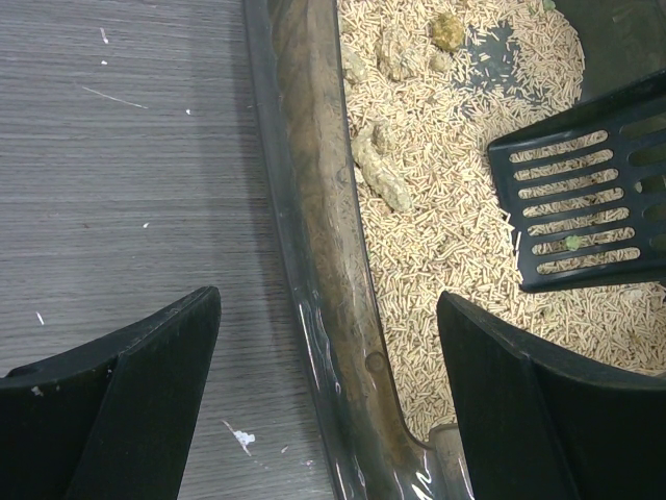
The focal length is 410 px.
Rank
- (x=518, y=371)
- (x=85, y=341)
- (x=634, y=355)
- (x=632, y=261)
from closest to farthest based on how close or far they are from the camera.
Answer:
(x=518, y=371), (x=85, y=341), (x=632, y=261), (x=634, y=355)

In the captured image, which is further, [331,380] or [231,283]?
[231,283]

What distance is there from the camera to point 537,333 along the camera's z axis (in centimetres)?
23.8

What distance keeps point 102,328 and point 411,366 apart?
16.6 centimetres

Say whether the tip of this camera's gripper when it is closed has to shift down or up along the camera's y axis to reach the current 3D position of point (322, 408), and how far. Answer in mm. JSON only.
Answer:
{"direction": "down", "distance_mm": 47}

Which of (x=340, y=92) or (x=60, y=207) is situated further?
(x=60, y=207)

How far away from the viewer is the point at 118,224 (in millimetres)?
219

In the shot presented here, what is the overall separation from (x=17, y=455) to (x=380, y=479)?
0.122 metres

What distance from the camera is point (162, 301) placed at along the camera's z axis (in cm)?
21.7

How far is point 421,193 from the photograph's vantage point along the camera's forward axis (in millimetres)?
246

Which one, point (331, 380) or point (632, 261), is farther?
point (632, 261)

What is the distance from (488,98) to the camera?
0.278m

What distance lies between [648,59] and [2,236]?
1.272 ft

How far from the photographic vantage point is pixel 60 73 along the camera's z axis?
8.99 inches

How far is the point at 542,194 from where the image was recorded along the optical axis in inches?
10.02

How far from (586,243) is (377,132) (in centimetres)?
14.5

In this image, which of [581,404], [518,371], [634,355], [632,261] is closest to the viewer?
[581,404]

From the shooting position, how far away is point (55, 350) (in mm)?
203

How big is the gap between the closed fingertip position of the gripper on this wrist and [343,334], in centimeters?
1.6

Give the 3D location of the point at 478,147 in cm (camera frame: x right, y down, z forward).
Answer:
(9.3, -6.7, 25.9)

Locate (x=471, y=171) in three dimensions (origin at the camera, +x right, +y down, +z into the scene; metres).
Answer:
(0.086, -0.050, 0.251)

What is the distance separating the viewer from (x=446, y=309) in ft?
0.452

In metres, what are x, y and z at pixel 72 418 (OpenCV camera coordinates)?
(-0.043, 0.027, 0.066)

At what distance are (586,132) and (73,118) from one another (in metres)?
0.300

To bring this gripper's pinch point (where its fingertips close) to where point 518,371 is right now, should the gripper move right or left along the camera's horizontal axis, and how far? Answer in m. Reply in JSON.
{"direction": "right", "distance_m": 0.041}

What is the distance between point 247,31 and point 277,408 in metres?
0.190

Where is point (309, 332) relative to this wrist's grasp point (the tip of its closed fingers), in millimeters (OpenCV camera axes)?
(-7, 17, 20)
